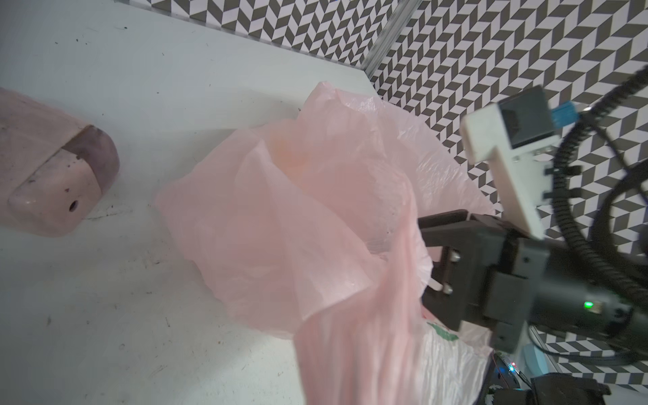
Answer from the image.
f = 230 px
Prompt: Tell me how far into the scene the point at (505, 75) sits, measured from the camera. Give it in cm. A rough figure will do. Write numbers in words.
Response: fifty centimetres

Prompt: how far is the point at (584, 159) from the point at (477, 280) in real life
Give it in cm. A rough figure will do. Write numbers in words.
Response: fifty-three centimetres

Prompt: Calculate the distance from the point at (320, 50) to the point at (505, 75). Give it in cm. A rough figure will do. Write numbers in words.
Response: forty-three centimetres

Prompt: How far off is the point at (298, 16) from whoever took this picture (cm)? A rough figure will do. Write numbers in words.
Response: forty-seven centimetres

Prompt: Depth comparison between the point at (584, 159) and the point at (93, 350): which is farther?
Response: the point at (584, 159)

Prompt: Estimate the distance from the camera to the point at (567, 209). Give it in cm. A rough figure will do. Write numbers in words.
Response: fifteen centimetres

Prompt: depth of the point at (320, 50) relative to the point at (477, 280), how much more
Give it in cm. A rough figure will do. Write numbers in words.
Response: forty-three centimetres

